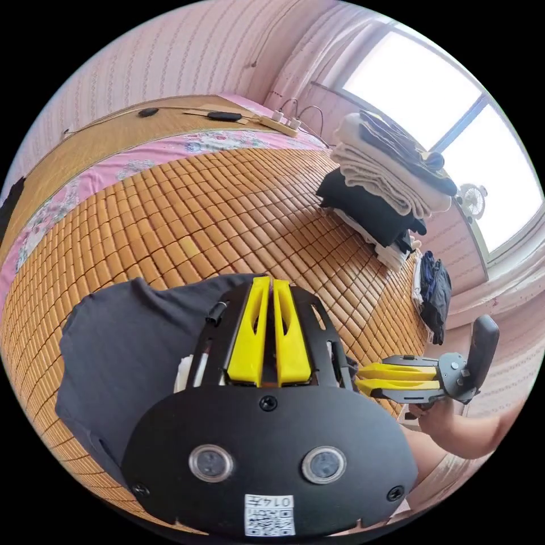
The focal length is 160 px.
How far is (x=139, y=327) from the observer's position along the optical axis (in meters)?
0.194

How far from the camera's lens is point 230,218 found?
0.348 m

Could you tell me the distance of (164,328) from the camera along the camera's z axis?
21.3 cm

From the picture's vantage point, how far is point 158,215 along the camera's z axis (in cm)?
28.0

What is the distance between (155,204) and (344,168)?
482 mm

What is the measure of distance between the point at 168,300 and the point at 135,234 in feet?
0.557

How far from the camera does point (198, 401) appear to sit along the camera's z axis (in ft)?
0.145

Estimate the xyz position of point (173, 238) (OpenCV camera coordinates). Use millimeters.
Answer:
(-202, -79, 277)

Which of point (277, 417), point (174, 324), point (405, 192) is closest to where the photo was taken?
point (277, 417)

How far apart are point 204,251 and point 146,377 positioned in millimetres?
250

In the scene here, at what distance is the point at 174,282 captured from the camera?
0.250 m

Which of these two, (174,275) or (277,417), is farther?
(174,275)

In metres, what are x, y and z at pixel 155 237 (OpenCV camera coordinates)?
(-0.240, -0.083, 0.262)

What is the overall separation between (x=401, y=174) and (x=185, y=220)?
52.8 cm

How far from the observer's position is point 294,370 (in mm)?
62

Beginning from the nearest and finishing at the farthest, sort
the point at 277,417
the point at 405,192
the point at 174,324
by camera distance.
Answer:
the point at 277,417 → the point at 174,324 → the point at 405,192

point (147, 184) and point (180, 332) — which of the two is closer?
point (180, 332)

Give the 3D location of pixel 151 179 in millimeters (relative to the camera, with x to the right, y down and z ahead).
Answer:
(-333, -266, 303)

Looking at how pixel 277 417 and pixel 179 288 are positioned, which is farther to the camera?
pixel 179 288

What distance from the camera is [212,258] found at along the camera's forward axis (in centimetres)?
29.5

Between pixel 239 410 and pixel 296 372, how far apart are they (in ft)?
0.094

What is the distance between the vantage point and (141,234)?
25.1cm

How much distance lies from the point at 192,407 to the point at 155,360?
230 millimetres
